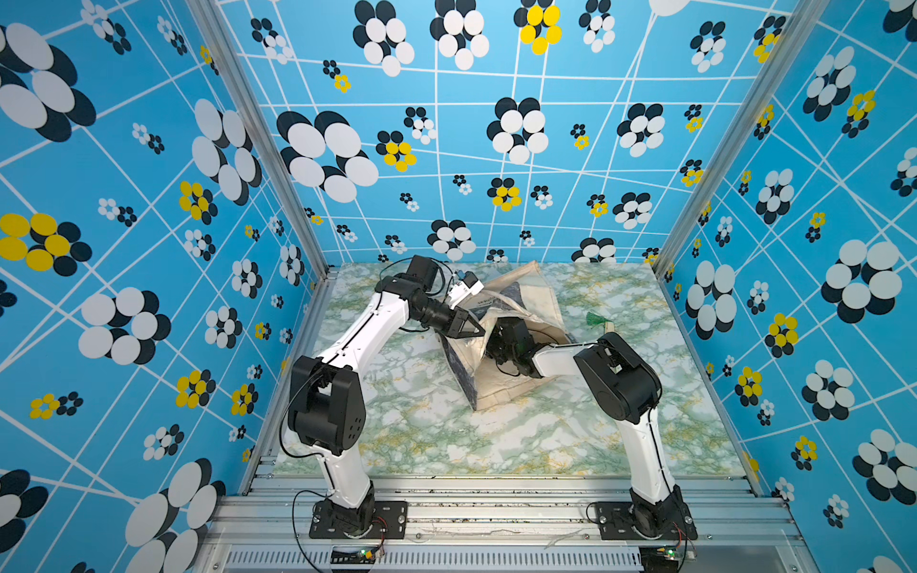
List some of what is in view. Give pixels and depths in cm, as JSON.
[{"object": "aluminium frame rail base", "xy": [454, 524], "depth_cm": 76.3}]
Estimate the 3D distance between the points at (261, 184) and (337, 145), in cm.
22.2
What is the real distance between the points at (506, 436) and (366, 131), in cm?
85.5
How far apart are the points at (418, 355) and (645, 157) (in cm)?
82.9
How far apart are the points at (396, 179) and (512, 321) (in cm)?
53.3
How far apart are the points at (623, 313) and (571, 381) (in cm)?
31.2
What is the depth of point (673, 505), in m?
0.65
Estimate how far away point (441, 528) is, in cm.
74.7
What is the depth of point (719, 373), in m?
0.97
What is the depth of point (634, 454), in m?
0.62
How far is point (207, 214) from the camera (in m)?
0.74
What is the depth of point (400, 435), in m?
0.87
